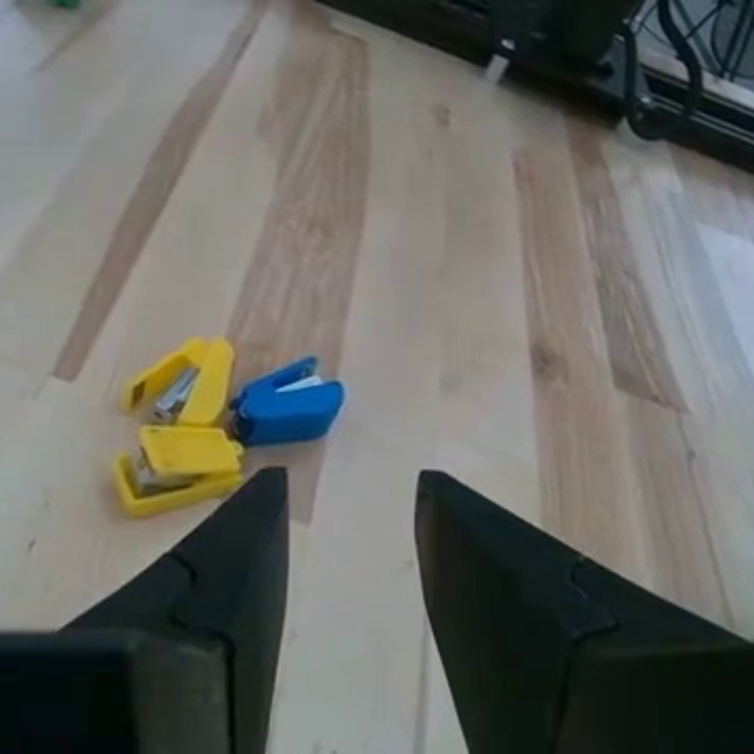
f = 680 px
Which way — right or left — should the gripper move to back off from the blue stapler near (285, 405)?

Right.

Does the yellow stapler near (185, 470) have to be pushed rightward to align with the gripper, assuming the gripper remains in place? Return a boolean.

True

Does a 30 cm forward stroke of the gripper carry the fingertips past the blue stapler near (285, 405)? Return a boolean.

True

